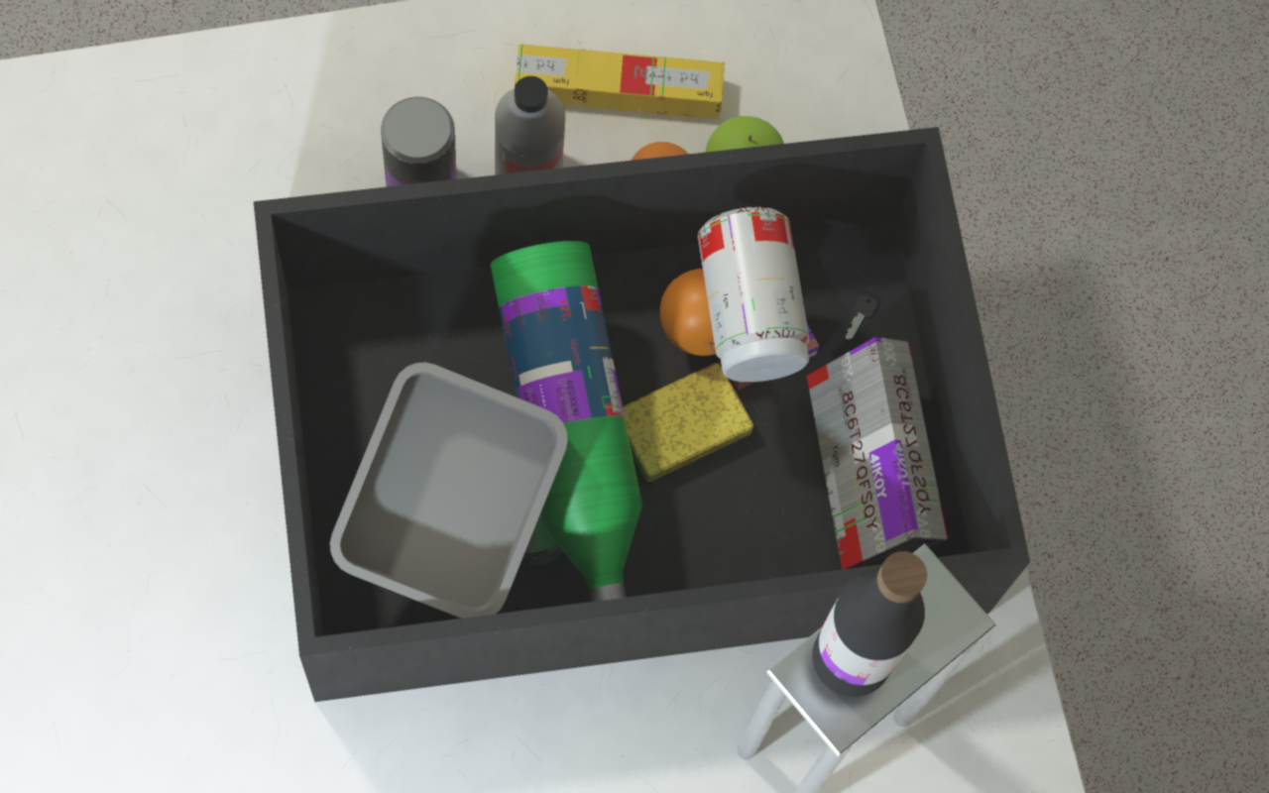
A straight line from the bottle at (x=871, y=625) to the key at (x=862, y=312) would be 0.64 meters long.
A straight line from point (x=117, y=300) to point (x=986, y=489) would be 0.80 meters long.
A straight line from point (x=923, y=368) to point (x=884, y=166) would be 0.20 meters long.
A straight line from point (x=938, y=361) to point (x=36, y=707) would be 0.85 meters long.
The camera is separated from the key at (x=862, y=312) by 2.15 meters.
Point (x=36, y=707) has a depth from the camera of 1.99 meters.
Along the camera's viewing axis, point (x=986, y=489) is 1.97 meters out.
